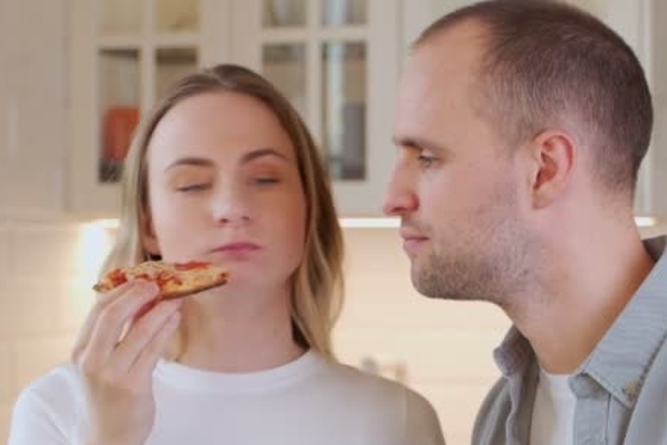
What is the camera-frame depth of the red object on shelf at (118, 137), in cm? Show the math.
Edges: (122, 106), (116, 161)
Real size across the line of sight ~ 11.1 cm
Size in pixels = sqrt((122 - 116)**2 + (161 - 106)**2) = 55 px
Focal length ~ 1430 px
Distance = focal length * real size / size in pixels = 1430 * 11.1 / 55 = 288.6 cm
